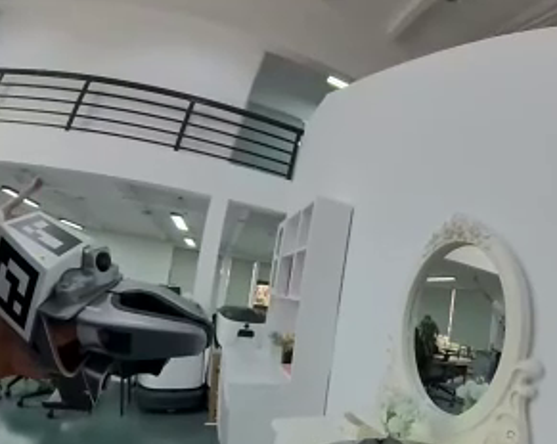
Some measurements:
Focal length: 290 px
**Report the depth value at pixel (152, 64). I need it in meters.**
Approximately 4.25 meters.

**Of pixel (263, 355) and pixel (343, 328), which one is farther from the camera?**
Pixel (263, 355).

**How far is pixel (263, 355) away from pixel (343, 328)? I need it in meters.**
Approximately 1.07 meters.

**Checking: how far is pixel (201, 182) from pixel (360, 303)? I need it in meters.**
Approximately 3.03 meters.

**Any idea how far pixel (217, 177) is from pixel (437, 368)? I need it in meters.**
Approximately 3.65 meters.

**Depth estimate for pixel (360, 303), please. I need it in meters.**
Approximately 1.47 meters.

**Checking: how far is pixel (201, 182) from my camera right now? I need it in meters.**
Approximately 3.97 meters.

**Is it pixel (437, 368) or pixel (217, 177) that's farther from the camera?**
Pixel (217, 177).

